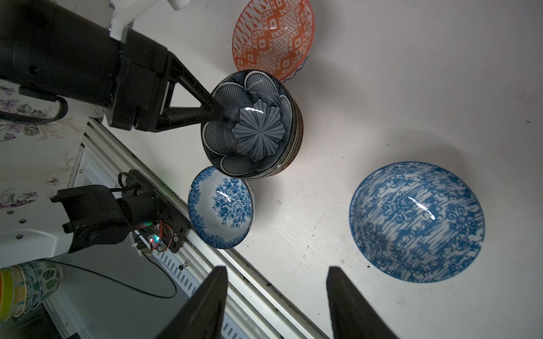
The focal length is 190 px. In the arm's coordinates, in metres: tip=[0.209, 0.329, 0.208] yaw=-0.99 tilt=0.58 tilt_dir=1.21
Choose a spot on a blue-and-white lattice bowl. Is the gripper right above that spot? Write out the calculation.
Blue-and-white lattice bowl: at (221, 206)
Going straight down, the gripper lands at: (322, 205)
Gap right in the image ≈ -0.170 m
Gap up in the image ≈ -0.014 m
Image right, in the arm's axes = (cos(yaw), sin(yaw)) = (cos(-0.99), sin(-0.99)) = (0.549, -0.836)
Image up, in the arm's axes = (-sin(yaw), cos(yaw)) = (0.836, 0.549)
Move = gap right · image right + gap up · image up = -0.170 · (0.549, -0.836) + (-0.014) · (0.836, 0.549) = (-0.105, 0.134) m
Target = tip + move = (0.209, 0.329) + (-0.105, 0.134) = (0.104, 0.463) m
Length of the move = √((-0.105)² + 0.134²) = 0.170 m
Lined up (within 0.02 m)? 0.170 ≥ 0.02, so no
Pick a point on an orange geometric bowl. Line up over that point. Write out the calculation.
Orange geometric bowl: at (274, 31)
Going straight down, the gripper lands at: (322, 205)
Gap right in the image ≈ -0.071 m
Gap up in the image ≈ 0.245 m
Image right, in the arm's axes = (cos(yaw), sin(yaw)) = (cos(-0.99), sin(-0.99)) = (0.549, -0.836)
Image up, in the arm's axes = (-sin(yaw), cos(yaw)) = (0.836, 0.549)
Move = gap right · image right + gap up · image up = -0.071 · (0.549, -0.836) + 0.245 · (0.836, 0.549) = (0.166, 0.194) m
Target = tip + move = (0.209, 0.329) + (0.166, 0.194) = (0.375, 0.523) m
Length of the move = √(0.166² + 0.194²) = 0.255 m
Lined up to begin with (within 0.02 m)? 0.255 ≥ 0.02, so no
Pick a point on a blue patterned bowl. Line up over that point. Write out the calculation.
Blue patterned bowl: at (417, 219)
Going straight down, the gripper lands at: (322, 205)
Gap right in the image ≈ 0.115 m
Gap up in the image ≈ -0.006 m
Image right, in the arm's axes = (cos(yaw), sin(yaw)) = (cos(-0.99), sin(-0.99)) = (0.549, -0.836)
Image up, in the arm's axes = (-sin(yaw), cos(yaw)) = (0.836, 0.549)
Move = gap right · image right + gap up · image up = 0.115 · (0.549, -0.836) + (-0.006) · (0.836, 0.549) = (0.058, -0.099) m
Target = tip + move = (0.209, 0.329) + (0.058, -0.099) = (0.267, 0.230) m
Length of the move = √(0.058² + (-0.099)²) = 0.115 m
Lined up to begin with (within 0.02 m)? 0.115 ≥ 0.02, so no
